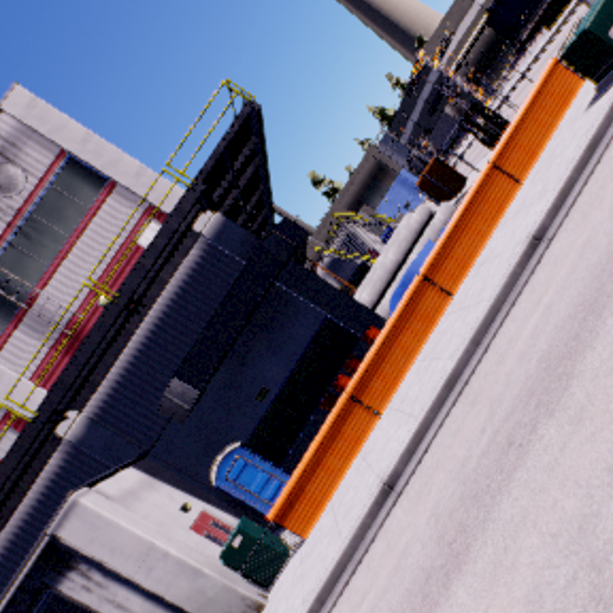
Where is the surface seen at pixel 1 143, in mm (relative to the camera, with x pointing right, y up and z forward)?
(-9740, 5248, 24517)

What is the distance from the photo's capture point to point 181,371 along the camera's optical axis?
22.4 m

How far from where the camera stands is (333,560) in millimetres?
11228

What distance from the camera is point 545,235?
11610 mm

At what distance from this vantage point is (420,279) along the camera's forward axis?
1597 cm

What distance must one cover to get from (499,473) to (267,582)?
10404 millimetres

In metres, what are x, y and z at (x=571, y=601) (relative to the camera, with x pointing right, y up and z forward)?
(1.88, -2.09, 4.47)

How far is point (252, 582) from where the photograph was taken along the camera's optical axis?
51.9ft

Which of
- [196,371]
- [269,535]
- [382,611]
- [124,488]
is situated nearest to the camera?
[382,611]

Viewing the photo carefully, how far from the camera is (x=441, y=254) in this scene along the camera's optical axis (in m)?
16.1

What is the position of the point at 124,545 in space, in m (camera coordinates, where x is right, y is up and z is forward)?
(-3.84, -5.24, 15.29)

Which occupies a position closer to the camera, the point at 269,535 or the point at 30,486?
the point at 269,535

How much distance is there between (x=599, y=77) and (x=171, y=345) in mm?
15920

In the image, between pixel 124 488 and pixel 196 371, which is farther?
pixel 196 371

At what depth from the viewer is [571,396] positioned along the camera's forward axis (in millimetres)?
6581

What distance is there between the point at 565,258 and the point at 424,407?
3527 mm

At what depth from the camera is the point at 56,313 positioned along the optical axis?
23983 mm

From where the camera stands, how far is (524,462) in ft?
22.1

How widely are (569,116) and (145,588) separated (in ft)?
47.4

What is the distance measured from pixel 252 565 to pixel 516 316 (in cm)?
932

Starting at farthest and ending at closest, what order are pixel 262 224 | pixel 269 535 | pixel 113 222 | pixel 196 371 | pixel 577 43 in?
pixel 262 224 > pixel 113 222 > pixel 196 371 > pixel 269 535 > pixel 577 43

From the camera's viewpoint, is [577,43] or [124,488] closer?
[577,43]

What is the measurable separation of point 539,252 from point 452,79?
65.4 metres
